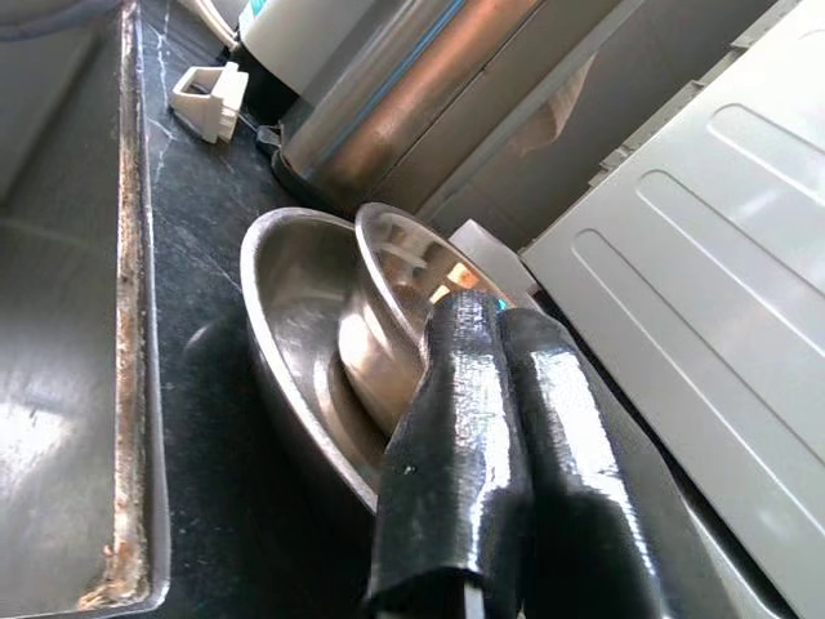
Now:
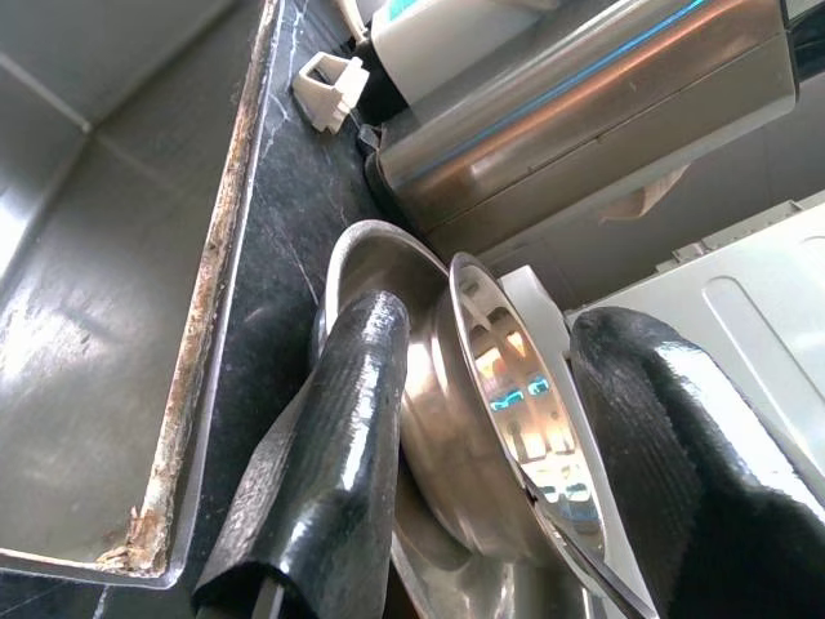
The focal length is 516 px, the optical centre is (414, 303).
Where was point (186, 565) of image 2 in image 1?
[170, 582]
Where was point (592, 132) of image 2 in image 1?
[477, 65]
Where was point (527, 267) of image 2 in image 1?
[471, 221]
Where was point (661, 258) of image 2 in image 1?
[592, 172]
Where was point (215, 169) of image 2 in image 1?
[112, 208]
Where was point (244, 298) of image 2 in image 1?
[170, 318]
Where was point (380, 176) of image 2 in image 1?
[289, 169]
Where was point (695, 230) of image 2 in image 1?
[616, 135]
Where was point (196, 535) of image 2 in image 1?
[175, 551]
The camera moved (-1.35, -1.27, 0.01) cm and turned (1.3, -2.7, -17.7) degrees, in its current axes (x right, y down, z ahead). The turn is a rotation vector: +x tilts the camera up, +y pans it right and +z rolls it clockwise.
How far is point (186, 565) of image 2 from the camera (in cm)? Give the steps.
Same point in image 1: (170, 582)
Lens distortion: small
Corrected for the turn = (170, 582) rotated by (-1.3, 2.7, 17.7) degrees = (123, 507)
Disparity in x = 123 - 186 = -63 px
Pixels from centre = 123 - 414 = -291 px
Depth = (focal length · move right - pixels from centre · move ahead) / disparity = (516 · (-1.35) - (-291) · 0.01) / (-63) = (-696.6 - (-2.91)) / (-63) = -693.69 / (-63) = 11.0 cm
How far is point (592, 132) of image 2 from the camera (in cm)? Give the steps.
Same point in image 1: (477, 65)
Lens distortion: small
Corrected for the turn = (477, 65) rotated by (-1.3, 2.7, 17.7) degrees = (569, 111)
Disparity in x = 569 - 592 = -23 px
Pixels from centre = 569 - 414 = 155 px
Depth = (focal length · move right - pixels from centre · move ahead) / disparity = (516 · (-1.35) - 155 · 0.01) / (-23) = (-696.6 - 1.55) / (-23) = -698.15 / (-23) = 30.4 cm
